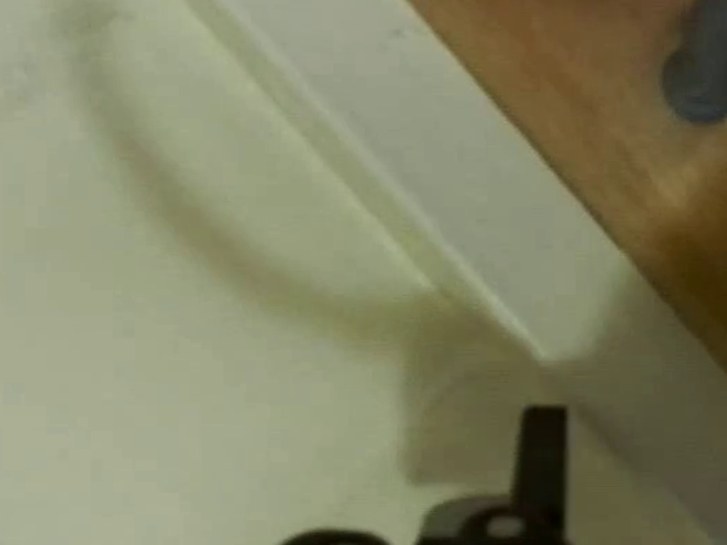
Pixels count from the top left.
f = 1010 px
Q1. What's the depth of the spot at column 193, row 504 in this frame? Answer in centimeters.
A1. ~17.6 cm.

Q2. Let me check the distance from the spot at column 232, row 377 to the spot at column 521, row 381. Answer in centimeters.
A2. ~5.0 cm.

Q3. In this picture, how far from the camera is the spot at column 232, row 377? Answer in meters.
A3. ~0.179 m.

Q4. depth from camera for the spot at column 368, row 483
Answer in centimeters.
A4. ~17.8 cm.

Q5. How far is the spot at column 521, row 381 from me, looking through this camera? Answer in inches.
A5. ~7.1 in.

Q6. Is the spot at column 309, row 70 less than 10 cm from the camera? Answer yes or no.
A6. No.

